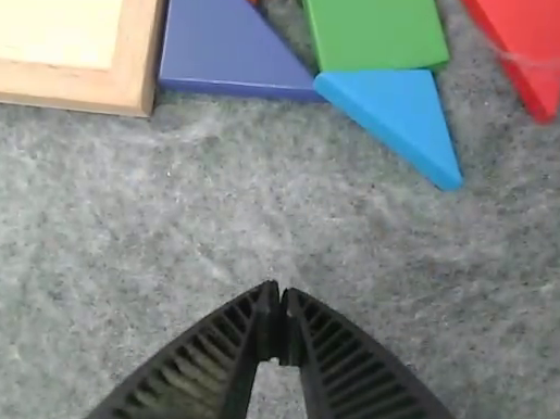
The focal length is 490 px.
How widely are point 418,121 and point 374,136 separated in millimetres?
13

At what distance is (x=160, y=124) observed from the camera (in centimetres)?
14.4

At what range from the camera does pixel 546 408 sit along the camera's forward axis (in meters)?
0.123

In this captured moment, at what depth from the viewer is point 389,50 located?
0.134 meters

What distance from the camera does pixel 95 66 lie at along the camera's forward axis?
0.142 meters

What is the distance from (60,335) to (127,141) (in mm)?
57

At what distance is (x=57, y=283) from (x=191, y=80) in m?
0.068

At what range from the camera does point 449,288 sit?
129mm

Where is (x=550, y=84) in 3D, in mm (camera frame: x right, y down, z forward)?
(73, -34, 129)

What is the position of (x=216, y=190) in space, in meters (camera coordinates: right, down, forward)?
(-0.018, -0.005, 0.140)

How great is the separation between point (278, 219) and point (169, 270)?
3.4 centimetres

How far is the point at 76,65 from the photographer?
0.142m

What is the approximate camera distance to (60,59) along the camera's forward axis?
0.470 ft

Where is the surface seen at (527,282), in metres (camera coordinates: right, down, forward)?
(0.066, 0.020, 0.126)

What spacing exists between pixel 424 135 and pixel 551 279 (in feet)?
0.169

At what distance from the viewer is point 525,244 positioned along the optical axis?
127 millimetres

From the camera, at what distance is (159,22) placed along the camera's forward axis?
14.5cm

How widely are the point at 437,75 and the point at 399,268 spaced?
0.055 meters
